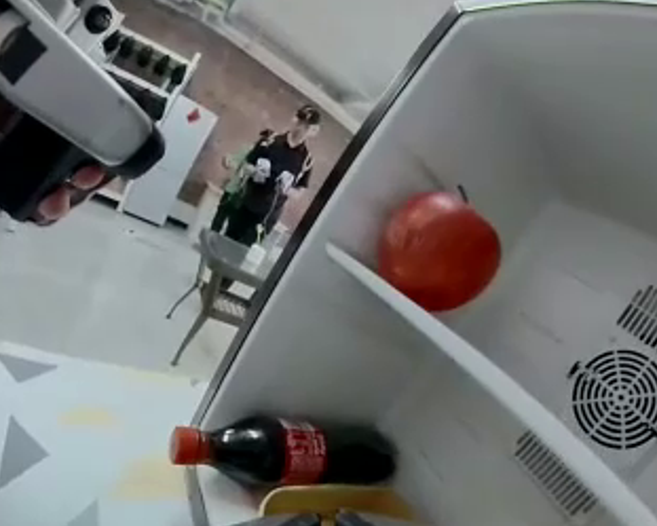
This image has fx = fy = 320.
How far away from the viewer does the container at [332, 501] sit in centimeters? A rough figure will do. Format: JSON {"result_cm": 21}
Find the depth of the point at [216, 317]. In centimeters, please. A rough figure will do. Format: JSON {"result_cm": 171}
Depth of the point at [265, 448] from the viewer in centimeters? A rough figure will do. Format: JSON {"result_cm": 22}
How far is the point at [305, 233] from where the picture was taken in centimeters? A rough figure will do. Format: JSON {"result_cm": 23}
